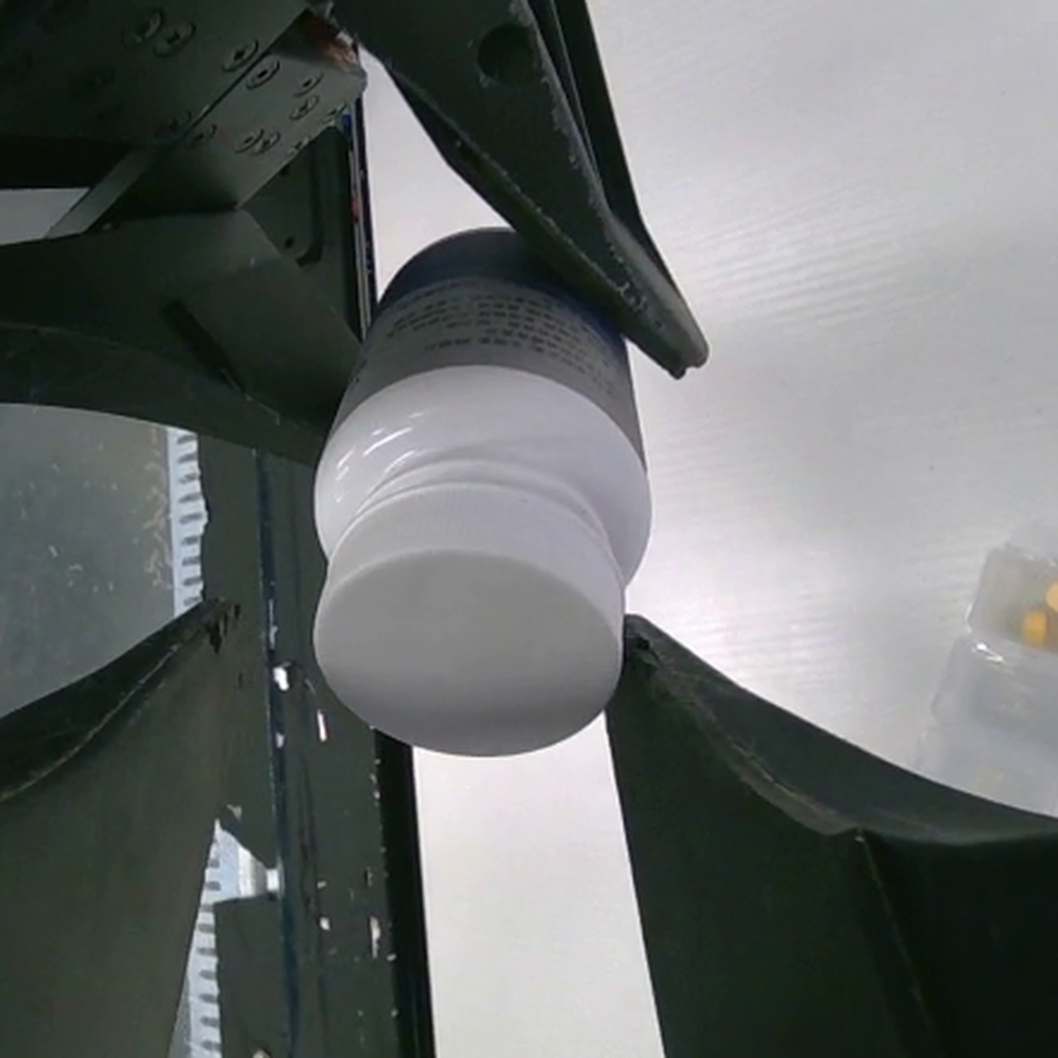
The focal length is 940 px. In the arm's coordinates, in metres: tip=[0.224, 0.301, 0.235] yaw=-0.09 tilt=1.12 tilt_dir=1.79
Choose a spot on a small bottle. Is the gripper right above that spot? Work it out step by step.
Small bottle: at (483, 488)
Spot straight below the gripper: (751, 650)
Gap right in the picture ≈ 0.028 m, ignoring height (the point only appears left of the landing spot because of the viewpoint)
Gap up in the picture ≈ 0.016 m
Picture right, in the arm's axes = (cos(yaw), sin(yaw)) = (cos(-0.09), sin(-0.09)) = (0.996, -0.090)
Picture up, in the arm's axes = (-sin(yaw), cos(yaw)) = (0.090, 0.996)
Move = gap right × picture right + gap up × picture up = 0.028 × (0.996, -0.090) + 0.016 × (0.090, 0.996) = (0.029, 0.013) m
Target = tip + move = (0.224, 0.301) + (0.029, 0.013) = (0.253, 0.314) m
Length of the move = √(0.029² + 0.013²) = 0.032 m
Lined up (within 0.02 m)? 0.032 ≥ 0.02, so no
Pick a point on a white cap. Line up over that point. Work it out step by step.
White cap: at (471, 600)
Spot straight below the gripper: (751, 650)
Gap right in the picture ≈ 0.026 m, ignoring height (the point only appears left of the landing spot because of the viewpoint)
Gap up in the picture ≈ 0.002 m
Picture right, in the arm's axes = (cos(yaw), sin(yaw)) = (cos(-0.09), sin(-0.09)) = (0.996, -0.090)
Picture up, in the arm's axes = (-sin(yaw), cos(yaw)) = (0.090, 0.996)
Move = gap right × picture right + gap up × picture up = 0.026 × (0.996, -0.090) + 0.002 × (0.090, 0.996) = (0.026, 0.000) m
Target = tip + move = (0.224, 0.301) + (0.026, 0.000) = (0.250, 0.301) m
Length of the move = √(0.026² + 0.000²) = 0.026 m
Already lined up (within 0.02 m)? 0.026 ≥ 0.02, so no
